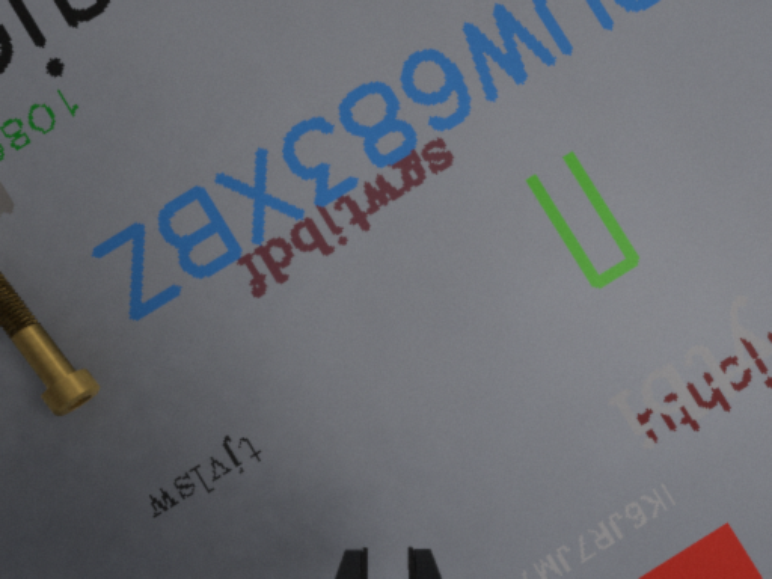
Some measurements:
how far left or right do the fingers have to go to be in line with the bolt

Estimate: 0.089 m left.

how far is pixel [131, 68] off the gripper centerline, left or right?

Best guess: 0.072 m left.

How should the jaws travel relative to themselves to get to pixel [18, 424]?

Pixel [18, 424] is 0.102 m left, 0.026 m up and 0.026 m forward.

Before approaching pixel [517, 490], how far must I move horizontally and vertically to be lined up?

Move 0.036 m right and 0.007 m up to align with pixel [517, 490].

